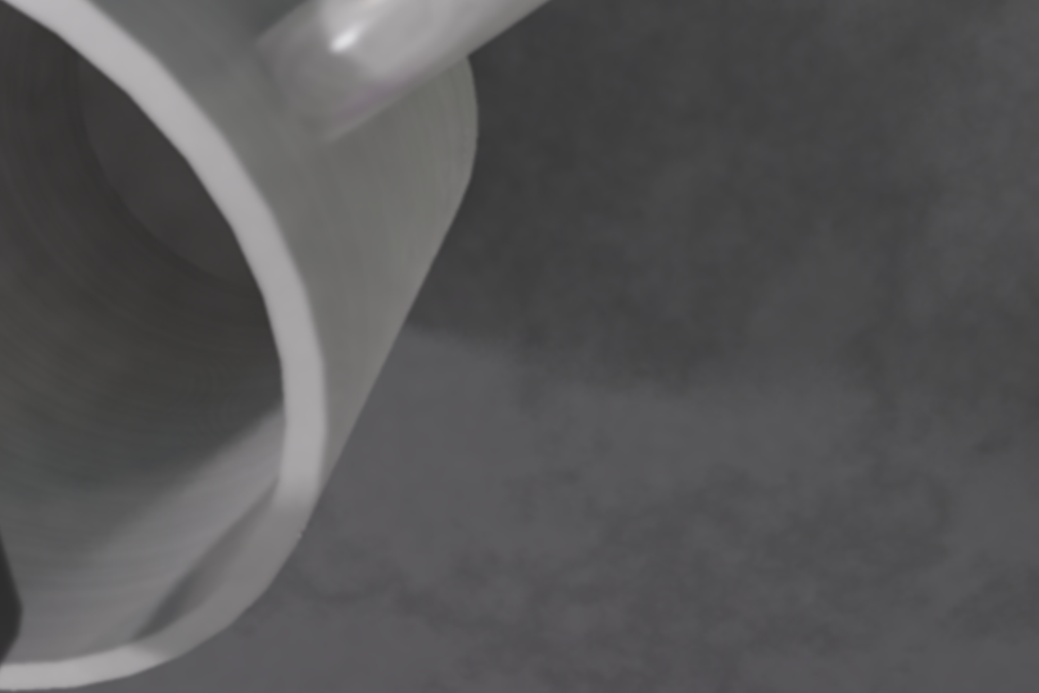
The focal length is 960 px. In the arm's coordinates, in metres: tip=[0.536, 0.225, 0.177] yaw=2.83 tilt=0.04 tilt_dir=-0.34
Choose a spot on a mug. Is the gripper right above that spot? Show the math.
Mug: at (93, 261)
Going straight down, the gripper lands at: (583, 223)
Error right in the picture: about -0.076 m
Error up in the picture: about -0.002 m
Picture right, in the arm's axes = (cos(yaw), sin(yaw)) = (cos(2.83), sin(2.83)) = (-0.952, 0.307)
Picture up, in the arm's axes = (-sin(yaw), cos(yaw)) = (-0.307, -0.952)
Move = error right * picture right + error up * picture up = -0.076 * (-0.952, 0.307) + (-0.002) * (-0.307, -0.952) = (0.073, -0.021) m
New position = tip + move = (0.536, 0.225) + (0.073, -0.021) = (0.609, 0.204) m
Distance to move = sqrt(0.073^2 + (-0.021)^2) = 0.076 m
Lined up (within 0.02 m)? 0.076 >= 0.02, so no
